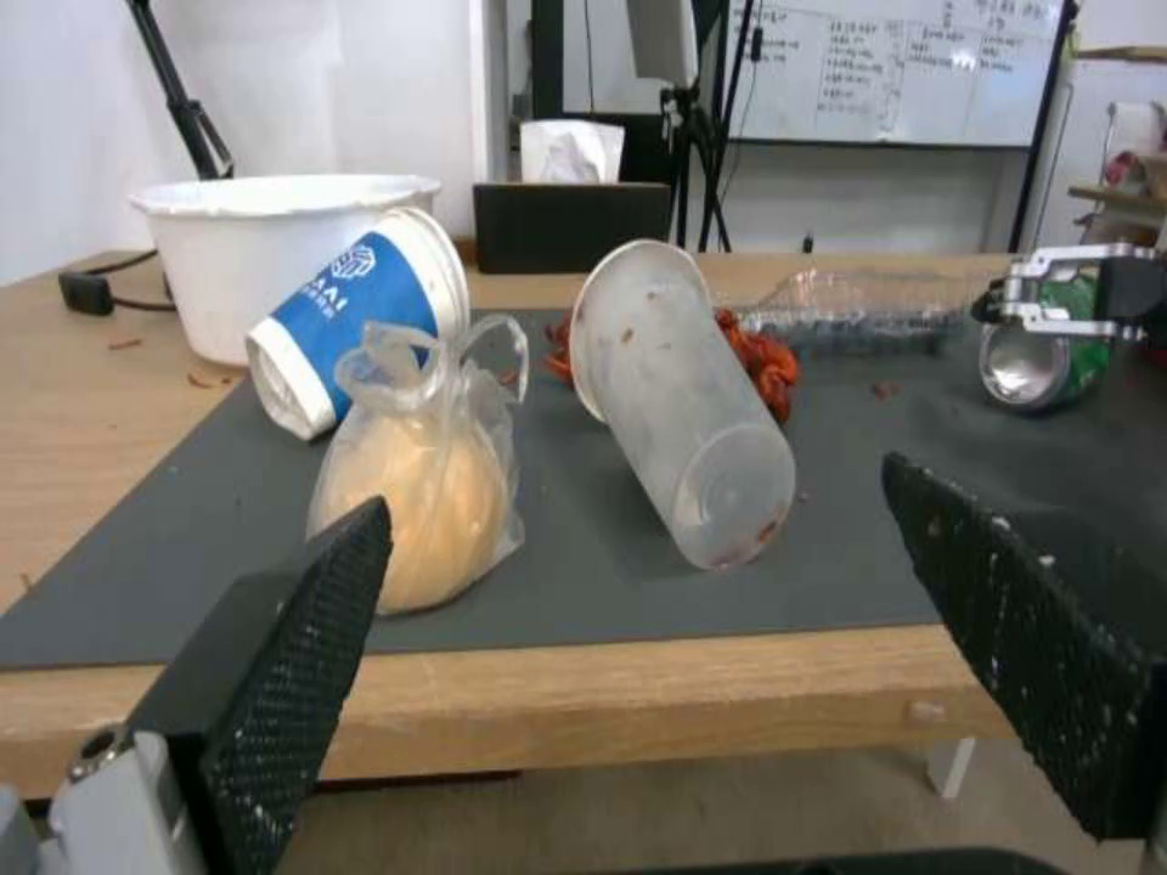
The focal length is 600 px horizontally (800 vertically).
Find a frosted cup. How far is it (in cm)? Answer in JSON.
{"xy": [680, 401], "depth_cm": 25.5}
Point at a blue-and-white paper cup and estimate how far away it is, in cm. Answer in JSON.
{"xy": [348, 309], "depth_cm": 35.7}
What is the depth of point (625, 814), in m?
1.08
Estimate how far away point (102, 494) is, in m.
0.31
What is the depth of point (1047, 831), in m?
1.07
